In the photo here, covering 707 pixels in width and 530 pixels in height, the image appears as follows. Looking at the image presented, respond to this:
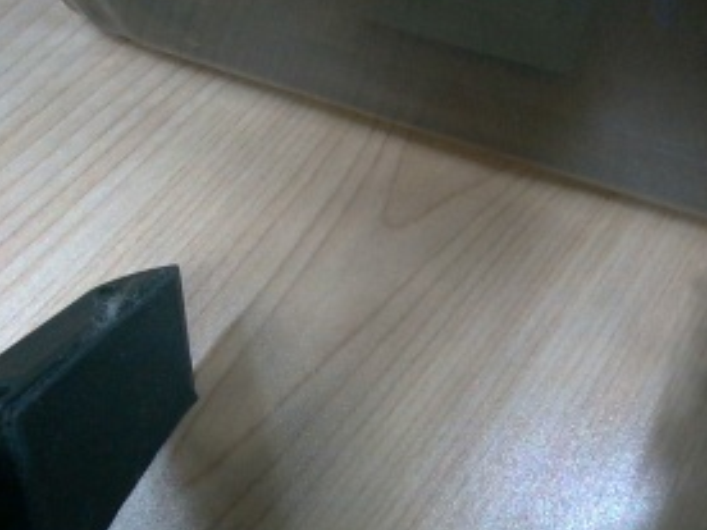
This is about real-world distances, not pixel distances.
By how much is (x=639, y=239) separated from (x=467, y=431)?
0.167 ft

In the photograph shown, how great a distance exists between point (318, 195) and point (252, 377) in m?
0.038

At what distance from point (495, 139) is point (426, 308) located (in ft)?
0.109

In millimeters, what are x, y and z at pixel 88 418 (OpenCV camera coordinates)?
(-30, 17, 65)

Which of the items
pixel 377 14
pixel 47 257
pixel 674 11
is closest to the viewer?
pixel 674 11

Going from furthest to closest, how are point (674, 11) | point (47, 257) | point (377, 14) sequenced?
point (47, 257) → point (377, 14) → point (674, 11)

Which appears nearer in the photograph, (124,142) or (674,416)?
(674,416)

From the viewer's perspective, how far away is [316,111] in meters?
0.124

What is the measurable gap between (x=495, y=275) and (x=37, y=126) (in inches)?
4.07

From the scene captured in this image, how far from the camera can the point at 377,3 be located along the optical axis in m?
0.082

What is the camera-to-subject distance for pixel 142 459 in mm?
75

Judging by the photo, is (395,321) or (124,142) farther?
(124,142)

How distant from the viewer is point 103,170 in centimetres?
12.1

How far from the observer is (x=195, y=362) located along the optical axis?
10.1cm

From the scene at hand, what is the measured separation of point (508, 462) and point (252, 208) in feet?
0.222

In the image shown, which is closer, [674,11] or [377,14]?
[674,11]

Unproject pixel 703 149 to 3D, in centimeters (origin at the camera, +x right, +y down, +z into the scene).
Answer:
(5.3, -1.7, 7.9)

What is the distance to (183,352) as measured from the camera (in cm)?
8.4

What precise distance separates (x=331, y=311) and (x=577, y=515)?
53 millimetres

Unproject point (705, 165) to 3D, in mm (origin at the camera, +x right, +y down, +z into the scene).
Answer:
(55, -16, 81)

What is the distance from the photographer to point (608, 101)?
0.259 feet

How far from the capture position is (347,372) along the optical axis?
9.7 cm

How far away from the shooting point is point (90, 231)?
11.4 cm
